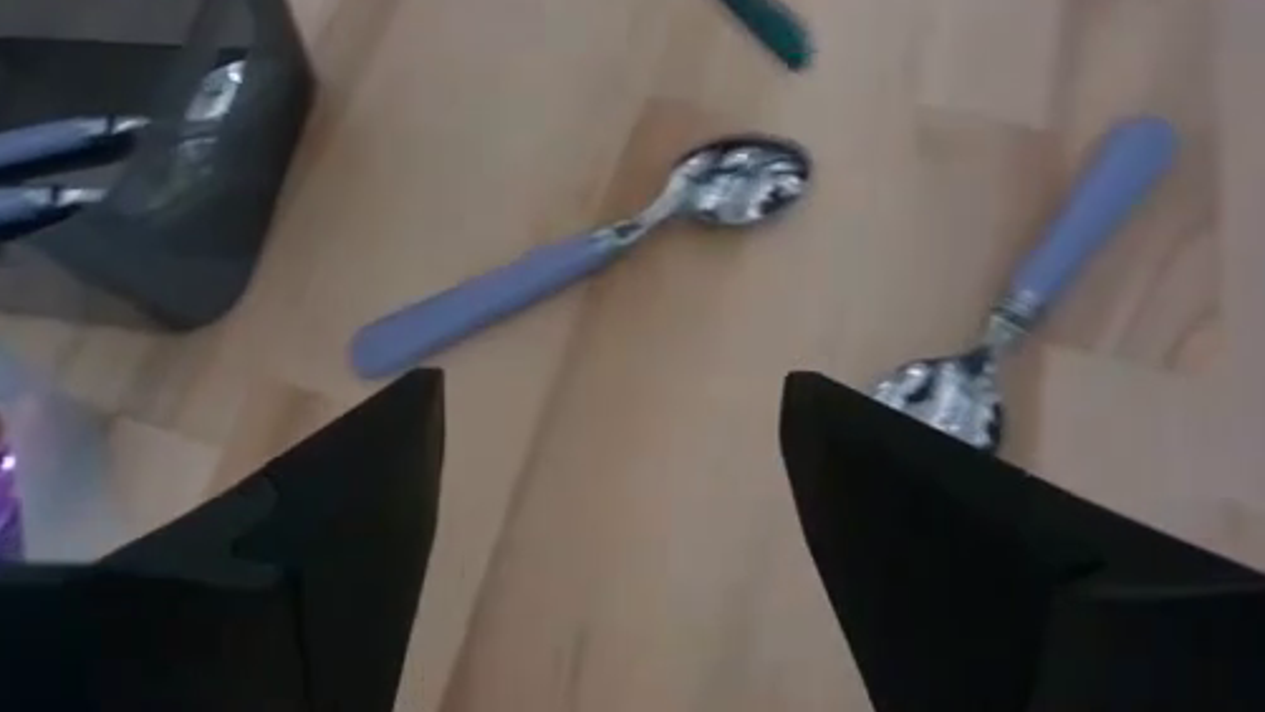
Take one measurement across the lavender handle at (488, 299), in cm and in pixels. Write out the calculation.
True size ≈ 9.3 cm
Endpoints: (355, 362), (615, 240)
Apparent size = √((615 - 355)² + (362 - 240)²) = 287 px
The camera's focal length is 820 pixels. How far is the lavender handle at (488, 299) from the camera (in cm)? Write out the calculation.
Distance = focal length × true size / apparent size = 820 × 9.3 / 287 = 26.6 cm
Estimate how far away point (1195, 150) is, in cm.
26.8
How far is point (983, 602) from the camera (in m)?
0.066
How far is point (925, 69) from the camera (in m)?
0.293
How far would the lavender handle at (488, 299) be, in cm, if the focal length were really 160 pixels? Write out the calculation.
Distance = focal length × true size / apparent size = 160 × 9.3 / 287 = 5.2 cm
